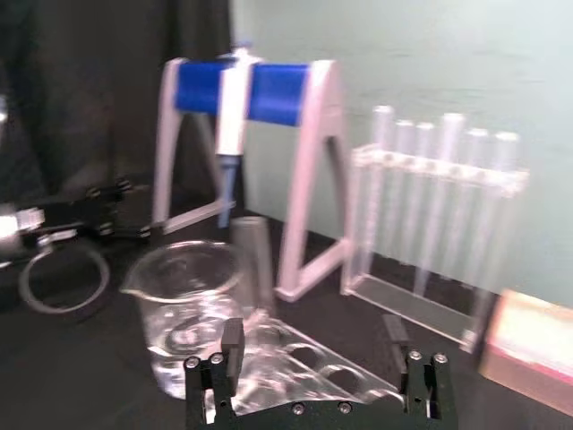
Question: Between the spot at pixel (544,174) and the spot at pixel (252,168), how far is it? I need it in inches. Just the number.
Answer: 28.7

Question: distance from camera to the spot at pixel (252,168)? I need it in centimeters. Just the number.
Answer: 108.3

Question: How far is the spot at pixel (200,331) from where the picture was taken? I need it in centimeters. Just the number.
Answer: 28.4

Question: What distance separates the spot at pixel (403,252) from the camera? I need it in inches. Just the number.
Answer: 33.5

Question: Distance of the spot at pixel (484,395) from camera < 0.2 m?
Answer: no

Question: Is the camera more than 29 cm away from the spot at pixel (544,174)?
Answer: yes

